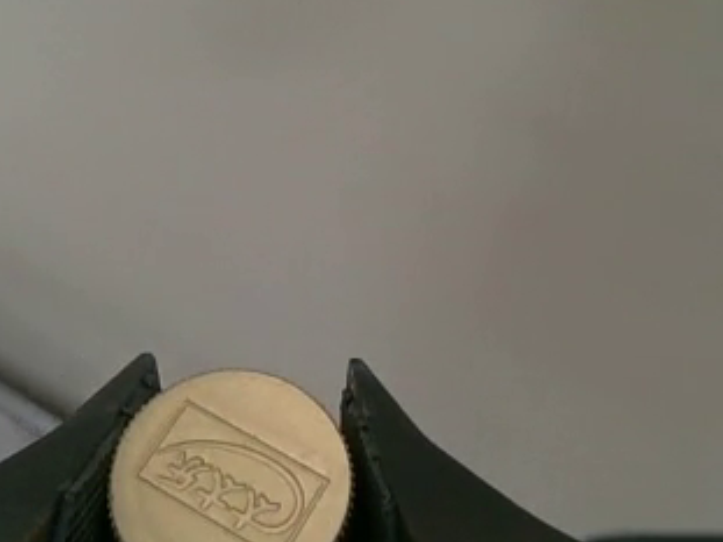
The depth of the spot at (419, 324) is 35.2 cm.
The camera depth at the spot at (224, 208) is 36.4 cm.
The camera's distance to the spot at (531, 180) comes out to 32.9 cm.
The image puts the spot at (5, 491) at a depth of 8.7 cm.
